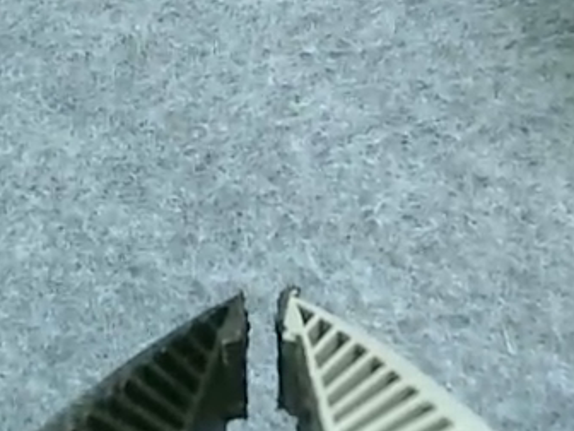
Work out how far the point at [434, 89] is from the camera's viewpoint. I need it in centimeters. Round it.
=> 18cm
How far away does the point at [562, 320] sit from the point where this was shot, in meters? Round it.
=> 0.16m
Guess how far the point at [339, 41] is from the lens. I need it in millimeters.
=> 190mm
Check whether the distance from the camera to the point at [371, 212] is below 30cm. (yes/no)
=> Yes
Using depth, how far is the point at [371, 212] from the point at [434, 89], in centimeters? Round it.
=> 3cm
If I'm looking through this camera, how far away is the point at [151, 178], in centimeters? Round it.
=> 19cm
